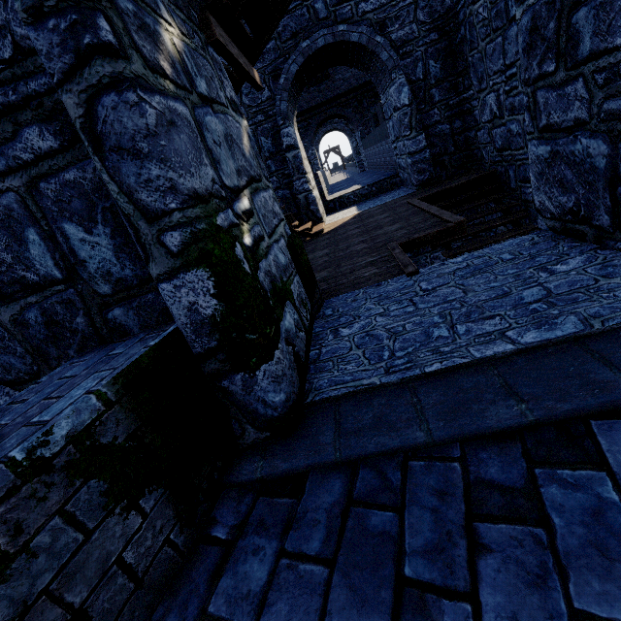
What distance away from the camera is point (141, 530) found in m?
1.54

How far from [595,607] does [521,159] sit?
7555mm

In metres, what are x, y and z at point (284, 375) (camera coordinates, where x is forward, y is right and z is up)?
(2.17, -0.18, -0.46)

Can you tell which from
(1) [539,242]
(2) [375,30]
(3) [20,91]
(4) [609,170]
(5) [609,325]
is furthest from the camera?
(2) [375,30]

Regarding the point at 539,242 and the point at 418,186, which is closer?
the point at 539,242

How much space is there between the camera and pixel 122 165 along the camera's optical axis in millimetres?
1546

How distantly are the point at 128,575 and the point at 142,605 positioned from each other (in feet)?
0.58

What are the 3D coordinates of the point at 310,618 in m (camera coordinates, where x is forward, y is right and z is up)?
(1.27, 0.00, -1.26)

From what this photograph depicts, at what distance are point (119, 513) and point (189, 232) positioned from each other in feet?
4.65

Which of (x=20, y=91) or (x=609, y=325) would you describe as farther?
(x=609, y=325)

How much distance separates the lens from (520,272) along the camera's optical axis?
294 centimetres

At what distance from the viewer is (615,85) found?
2.21 meters

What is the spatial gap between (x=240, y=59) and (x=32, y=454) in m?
3.73

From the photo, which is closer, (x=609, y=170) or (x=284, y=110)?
(x=609, y=170)

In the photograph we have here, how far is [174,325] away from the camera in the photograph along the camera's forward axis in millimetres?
2027

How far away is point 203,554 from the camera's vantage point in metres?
1.69

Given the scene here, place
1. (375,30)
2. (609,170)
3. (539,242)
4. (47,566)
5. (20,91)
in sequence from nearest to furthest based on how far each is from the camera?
(47,566) < (20,91) < (609,170) < (539,242) < (375,30)

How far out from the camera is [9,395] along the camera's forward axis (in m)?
2.47

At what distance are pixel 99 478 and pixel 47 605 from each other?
429 millimetres

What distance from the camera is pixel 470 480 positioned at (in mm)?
1531

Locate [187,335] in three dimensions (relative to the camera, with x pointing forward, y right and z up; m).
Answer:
(1.94, -0.77, -0.15)

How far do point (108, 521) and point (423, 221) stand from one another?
5864 millimetres

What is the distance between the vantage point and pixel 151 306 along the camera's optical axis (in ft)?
6.90
